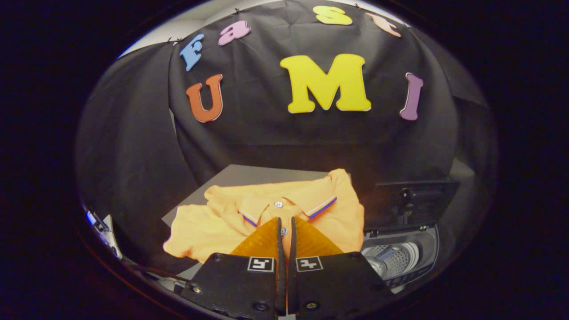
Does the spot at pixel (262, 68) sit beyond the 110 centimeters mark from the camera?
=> No.
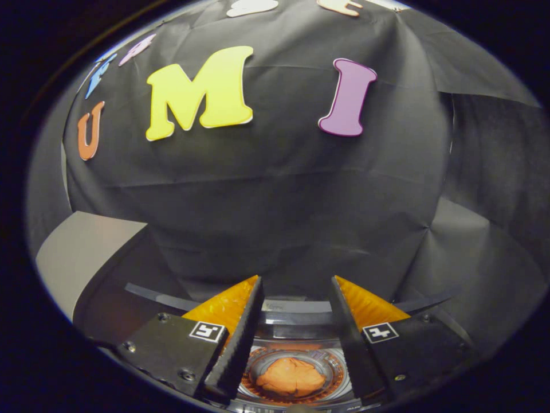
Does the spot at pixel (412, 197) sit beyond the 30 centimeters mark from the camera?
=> Yes.
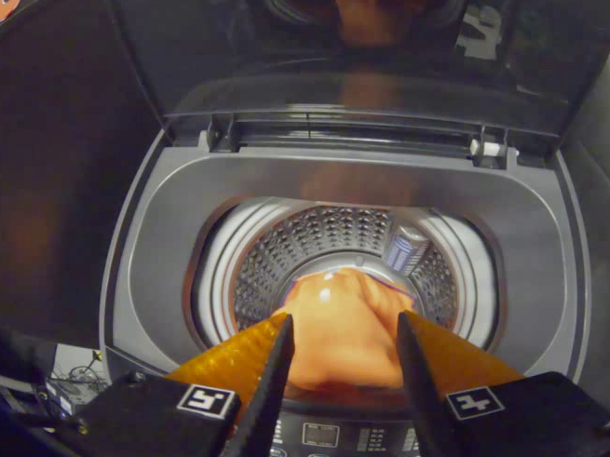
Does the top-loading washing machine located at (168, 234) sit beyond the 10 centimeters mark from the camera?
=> Yes.
